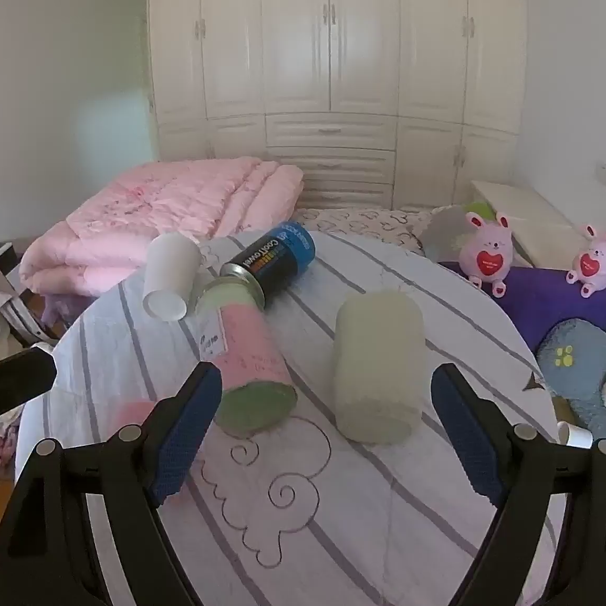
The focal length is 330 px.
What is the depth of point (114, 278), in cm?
83.8
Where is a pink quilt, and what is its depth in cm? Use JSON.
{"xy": [200, 199], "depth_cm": 107.7}
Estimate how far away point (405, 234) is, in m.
1.381
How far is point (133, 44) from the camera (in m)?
2.138
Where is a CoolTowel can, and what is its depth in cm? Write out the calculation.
Pixel: (282, 253)
Edges: (254, 242), (290, 282)
Apparent size = sqrt((290 - 254)^2 + (282 - 242)^2) = 54 px
True size ≈ 6.1 cm
Distance from the camera = focal length * true size / apparent size = 330 * 6.1 / 54 = 37.3 cm
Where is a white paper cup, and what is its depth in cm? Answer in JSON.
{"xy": [174, 258], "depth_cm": 34.1}
